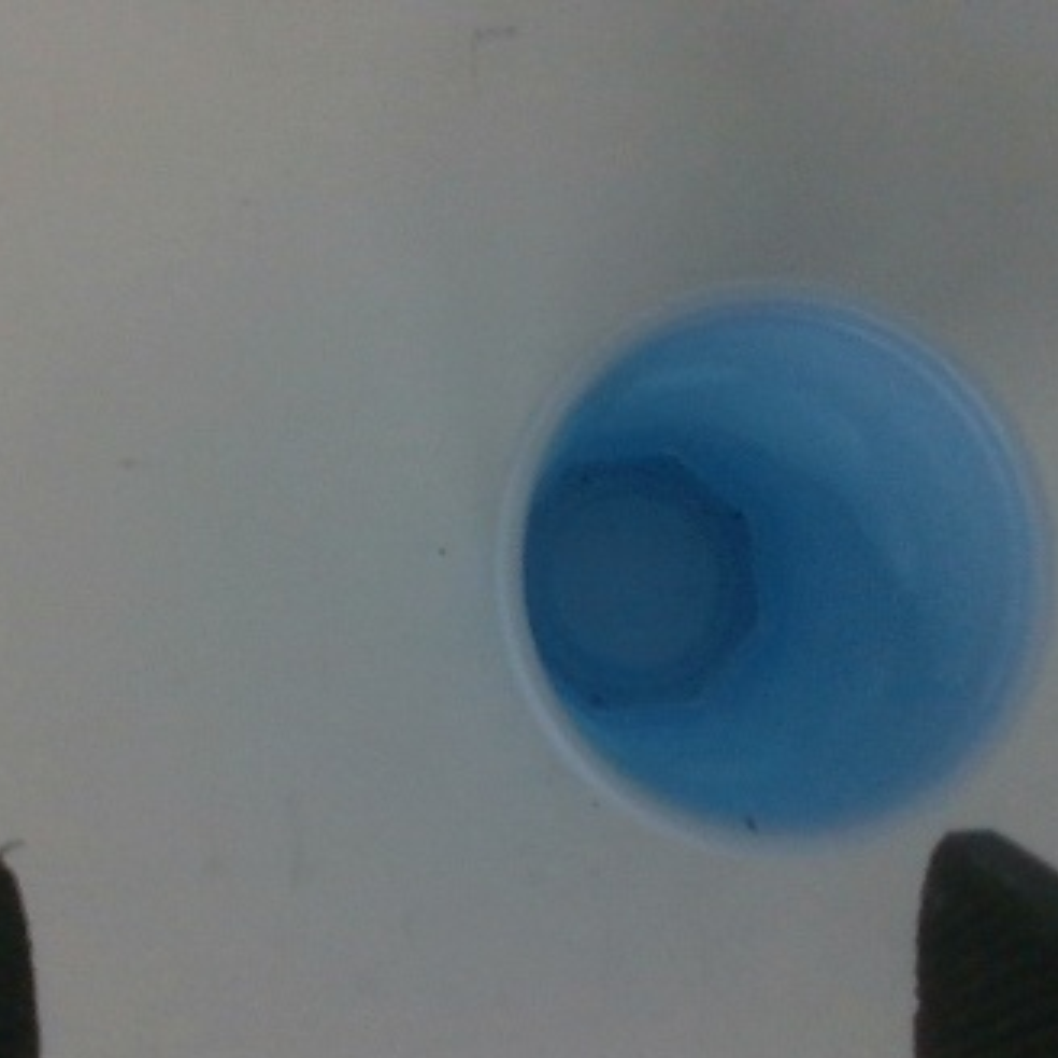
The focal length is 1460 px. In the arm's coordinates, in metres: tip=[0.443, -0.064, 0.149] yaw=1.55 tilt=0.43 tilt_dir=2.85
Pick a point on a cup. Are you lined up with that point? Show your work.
Cup: pixel (782, 566)
Where the gripper would land: (366, 774)
Gap right in the image: about 0.073 m
Gap up in the image: about 0.035 m
Image right, in the arm's axes = (cos(yaw), sin(yaw)) = (cos(1.55), sin(1.55)) = (0.021, 1.000)
Image up, in the arm's axes = (-sin(yaw), cos(yaw)) = (-1.000, 0.021)
Move = gap right * image right + gap up * image up = 0.073 * (0.021, 1.000) + 0.035 * (-1.000, 0.021) = (-0.033, 0.074) m
Goal = tip + move = (0.443, -0.064) + (-0.033, 0.074) = (0.410, 0.010) m
Length of the move = sqrt((-0.033)^2 + 0.074^2) = 0.081 m
Lined up (within 0.02 m)? 0.081 >= 0.02, so no
